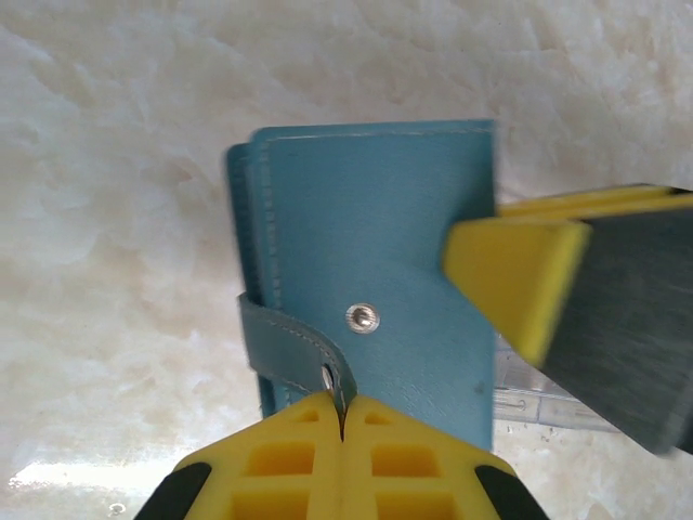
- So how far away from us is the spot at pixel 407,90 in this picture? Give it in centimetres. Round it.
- Approx. 28cm
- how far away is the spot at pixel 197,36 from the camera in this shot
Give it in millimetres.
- Approx. 226mm
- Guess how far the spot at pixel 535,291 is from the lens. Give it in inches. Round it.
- Approx. 4in
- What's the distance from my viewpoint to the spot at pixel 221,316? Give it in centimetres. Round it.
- Approx. 23cm
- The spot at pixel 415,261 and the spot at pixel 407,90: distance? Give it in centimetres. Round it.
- Approx. 20cm
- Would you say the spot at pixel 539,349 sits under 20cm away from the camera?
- Yes
